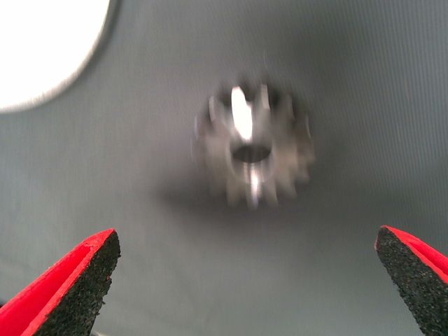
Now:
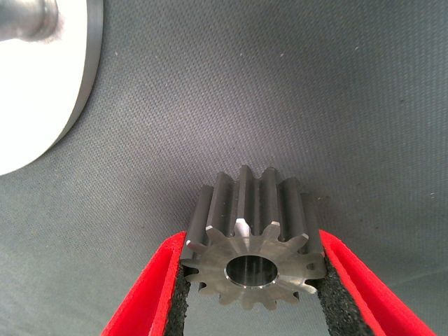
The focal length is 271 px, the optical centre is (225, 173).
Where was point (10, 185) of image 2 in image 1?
[49, 113]
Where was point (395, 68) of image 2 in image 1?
out of view
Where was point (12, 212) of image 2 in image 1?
[49, 141]
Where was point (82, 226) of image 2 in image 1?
[109, 150]
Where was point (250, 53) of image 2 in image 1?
out of view
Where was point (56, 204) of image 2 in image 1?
[87, 129]
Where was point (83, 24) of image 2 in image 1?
out of view
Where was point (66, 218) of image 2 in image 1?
[95, 143]
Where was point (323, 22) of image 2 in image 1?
out of view
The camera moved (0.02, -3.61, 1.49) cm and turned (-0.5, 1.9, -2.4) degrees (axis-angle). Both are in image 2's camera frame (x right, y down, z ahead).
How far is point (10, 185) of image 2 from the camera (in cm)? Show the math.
Match in image 1: (49, 113)
Lens distortion: small
Without the rotation = (49, 113) rotated by (0.5, -1.9, 2.4) degrees = (38, 101)
Parallax in y = 101 - 185 = -84 px
Pixels from centre = 101 - 173 = -72 px
Depth = (focal length * move down - pixels from centre * move ahead) / parallax = (271 * (-3.61) - (-72) * 1.49) / (-84) = (-978.31 - (-107.28)) / (-84) = -871.03 / (-84) = 10.4 cm
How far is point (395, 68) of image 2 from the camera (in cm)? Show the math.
Match in image 1: out of view, so can't triangulate
Depth by eye ~ 7.0 cm
